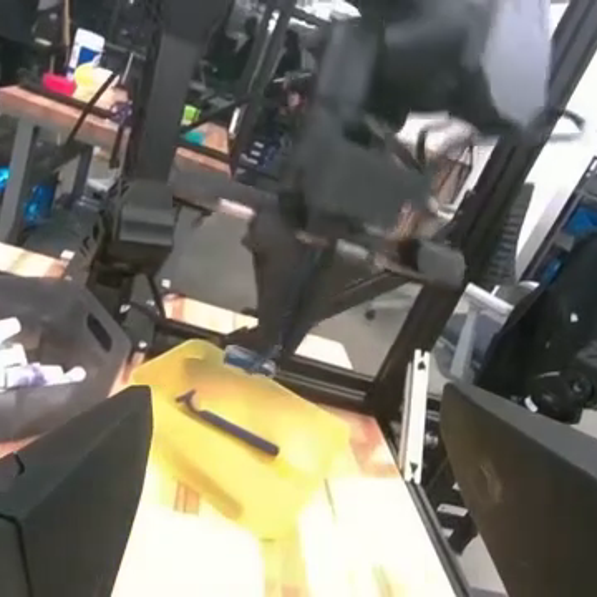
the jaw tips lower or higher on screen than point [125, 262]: lower
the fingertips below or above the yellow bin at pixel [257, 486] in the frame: above
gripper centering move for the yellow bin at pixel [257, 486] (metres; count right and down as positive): -0.01, +0.23
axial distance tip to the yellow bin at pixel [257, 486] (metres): 0.26
